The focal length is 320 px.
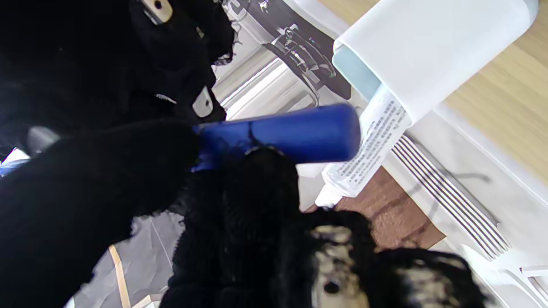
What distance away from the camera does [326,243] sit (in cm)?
6.5

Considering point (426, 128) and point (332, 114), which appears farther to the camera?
point (426, 128)

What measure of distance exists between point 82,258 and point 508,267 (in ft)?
1.754

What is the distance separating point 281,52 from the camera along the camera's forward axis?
754mm

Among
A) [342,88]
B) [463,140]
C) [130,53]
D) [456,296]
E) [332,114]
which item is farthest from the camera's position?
[342,88]

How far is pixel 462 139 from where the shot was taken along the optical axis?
0.499 m

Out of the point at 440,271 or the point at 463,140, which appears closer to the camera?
the point at 440,271

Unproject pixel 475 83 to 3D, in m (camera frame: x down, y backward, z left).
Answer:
(-0.082, -0.393, -0.235)

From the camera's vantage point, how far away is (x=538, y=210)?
441mm

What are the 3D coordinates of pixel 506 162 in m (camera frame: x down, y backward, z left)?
(0.012, -0.462, -0.321)

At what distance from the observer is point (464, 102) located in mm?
453

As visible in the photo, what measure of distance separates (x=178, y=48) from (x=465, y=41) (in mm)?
205

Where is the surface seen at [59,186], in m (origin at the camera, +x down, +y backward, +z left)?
(0.006, -0.057, 0.039)

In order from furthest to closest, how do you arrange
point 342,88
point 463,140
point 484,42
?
point 342,88
point 463,140
point 484,42

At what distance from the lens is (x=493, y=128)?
1.435 feet

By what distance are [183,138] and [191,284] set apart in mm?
41

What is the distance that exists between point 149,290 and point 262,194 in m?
0.700

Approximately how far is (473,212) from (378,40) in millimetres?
344

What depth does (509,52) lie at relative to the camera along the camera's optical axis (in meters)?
0.299

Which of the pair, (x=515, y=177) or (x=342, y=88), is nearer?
(x=515, y=177)

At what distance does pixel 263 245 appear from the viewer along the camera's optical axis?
7.9 cm

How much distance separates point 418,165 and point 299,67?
339 mm

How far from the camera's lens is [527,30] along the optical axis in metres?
0.260
